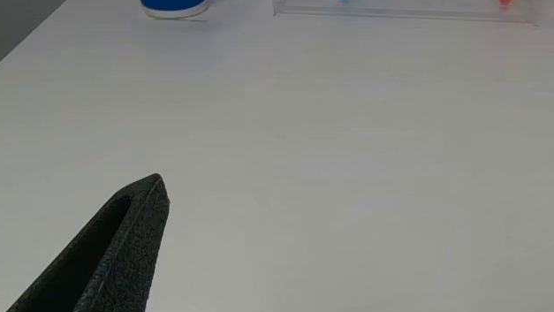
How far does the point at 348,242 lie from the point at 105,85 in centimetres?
24.0

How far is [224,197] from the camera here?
0.333m

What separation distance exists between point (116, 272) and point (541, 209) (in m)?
0.277

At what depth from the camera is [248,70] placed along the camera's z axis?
45.4 centimetres

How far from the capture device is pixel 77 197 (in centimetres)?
34.2

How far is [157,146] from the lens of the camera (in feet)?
1.240

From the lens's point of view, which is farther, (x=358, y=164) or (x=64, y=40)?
(x=64, y=40)

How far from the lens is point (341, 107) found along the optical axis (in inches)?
15.92

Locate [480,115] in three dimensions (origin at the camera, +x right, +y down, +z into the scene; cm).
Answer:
(14.3, -2.9, 38.7)

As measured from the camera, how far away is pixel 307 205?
32.3 cm

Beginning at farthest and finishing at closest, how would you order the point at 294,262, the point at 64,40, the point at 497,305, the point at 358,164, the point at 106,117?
the point at 64,40 > the point at 106,117 > the point at 358,164 > the point at 294,262 > the point at 497,305

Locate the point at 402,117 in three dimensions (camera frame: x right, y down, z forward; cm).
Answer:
(8.8, -2.7, 39.0)

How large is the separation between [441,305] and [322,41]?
0.943ft

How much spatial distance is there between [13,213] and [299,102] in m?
0.192

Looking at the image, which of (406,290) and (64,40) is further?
(64,40)

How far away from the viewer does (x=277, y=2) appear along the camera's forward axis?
542 millimetres

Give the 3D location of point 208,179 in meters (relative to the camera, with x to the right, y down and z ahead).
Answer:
(-0.039, 0.015, 0.347)

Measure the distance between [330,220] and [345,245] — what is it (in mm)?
21

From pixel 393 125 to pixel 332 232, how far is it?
11.1 centimetres

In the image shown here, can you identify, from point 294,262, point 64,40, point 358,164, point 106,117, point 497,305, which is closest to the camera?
point 497,305

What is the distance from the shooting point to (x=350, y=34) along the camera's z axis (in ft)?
1.635

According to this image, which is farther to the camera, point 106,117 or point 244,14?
point 244,14

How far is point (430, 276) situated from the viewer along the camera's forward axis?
10.79 inches
